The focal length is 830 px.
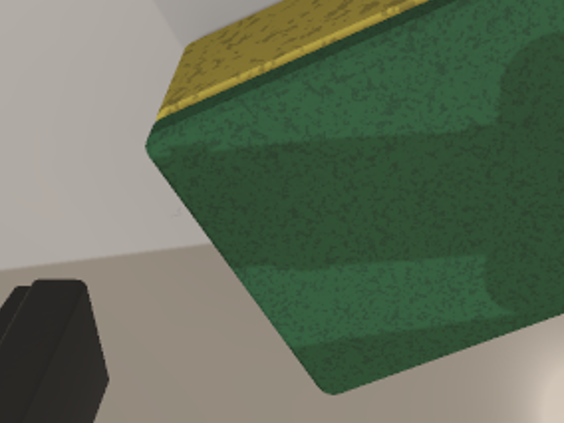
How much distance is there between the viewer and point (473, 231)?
4.79 inches

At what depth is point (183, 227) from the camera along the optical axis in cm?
16.6

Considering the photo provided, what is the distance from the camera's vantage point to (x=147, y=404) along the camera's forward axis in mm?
196

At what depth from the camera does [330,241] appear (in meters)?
0.124

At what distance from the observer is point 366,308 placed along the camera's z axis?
0.433 ft
